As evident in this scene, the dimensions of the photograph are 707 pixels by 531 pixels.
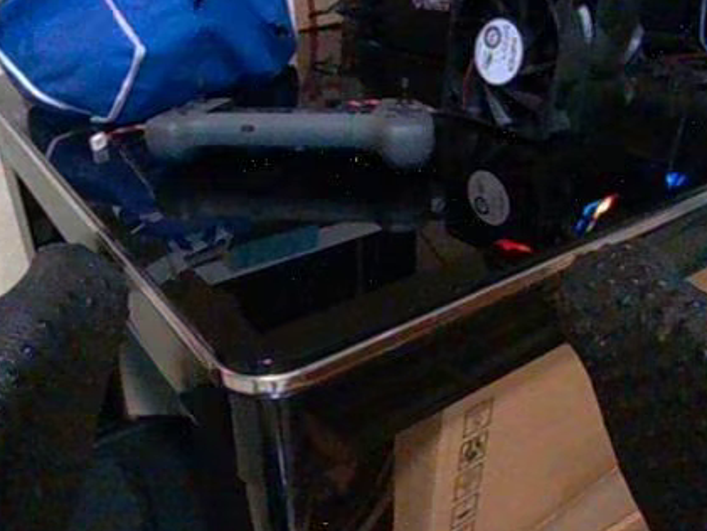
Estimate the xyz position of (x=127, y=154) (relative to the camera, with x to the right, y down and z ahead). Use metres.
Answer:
(-0.187, -0.092, 0.544)

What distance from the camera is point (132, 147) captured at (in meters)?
0.559

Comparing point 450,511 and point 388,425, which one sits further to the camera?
point 450,511

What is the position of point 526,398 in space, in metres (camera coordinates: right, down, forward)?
(0.111, 0.086, 0.461)

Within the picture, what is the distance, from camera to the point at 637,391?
0.087 metres

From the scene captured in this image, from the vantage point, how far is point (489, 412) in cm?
44.6

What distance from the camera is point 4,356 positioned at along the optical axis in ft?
0.211

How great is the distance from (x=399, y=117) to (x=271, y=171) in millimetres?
106

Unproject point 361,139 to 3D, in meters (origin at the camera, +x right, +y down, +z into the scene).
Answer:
(0.005, -0.087, 0.462)

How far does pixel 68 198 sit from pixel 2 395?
0.476m

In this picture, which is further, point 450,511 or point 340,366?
point 450,511

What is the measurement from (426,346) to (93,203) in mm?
268

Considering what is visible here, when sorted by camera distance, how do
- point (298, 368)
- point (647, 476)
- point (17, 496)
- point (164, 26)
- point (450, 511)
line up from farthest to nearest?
1. point (164, 26)
2. point (450, 511)
3. point (298, 368)
4. point (647, 476)
5. point (17, 496)

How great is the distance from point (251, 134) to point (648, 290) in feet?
1.374

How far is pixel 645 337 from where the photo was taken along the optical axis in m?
0.085

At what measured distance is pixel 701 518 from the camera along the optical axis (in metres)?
0.077

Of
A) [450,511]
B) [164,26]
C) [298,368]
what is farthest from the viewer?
[164,26]

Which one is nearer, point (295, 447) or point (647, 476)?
point (647, 476)

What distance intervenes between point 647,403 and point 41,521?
2.71 inches

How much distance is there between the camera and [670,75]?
0.650 metres

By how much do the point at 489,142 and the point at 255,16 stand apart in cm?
28.0

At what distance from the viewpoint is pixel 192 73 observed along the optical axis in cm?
61.5

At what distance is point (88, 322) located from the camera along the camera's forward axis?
80 millimetres
